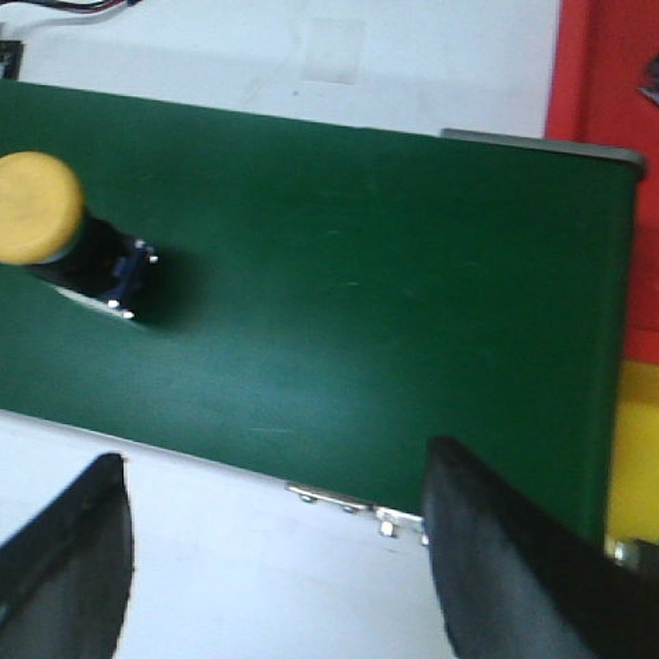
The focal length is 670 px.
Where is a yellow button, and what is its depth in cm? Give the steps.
Position in the image: (24, 202)
Endpoints: (18, 264), (30, 151)
Size in the image = sqrt((30 - 18)^2 + (264 - 151)^2) = 114 px
Physical size: about 3.5 cm
Distance from the camera = focal length * physical size / size in the image = 670 * 3.5 / 114 = 20.6 cm
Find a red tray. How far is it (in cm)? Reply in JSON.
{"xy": [607, 44], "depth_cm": 35.8}
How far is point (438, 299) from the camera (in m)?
0.263
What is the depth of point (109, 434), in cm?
26.7
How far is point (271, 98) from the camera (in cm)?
37.7
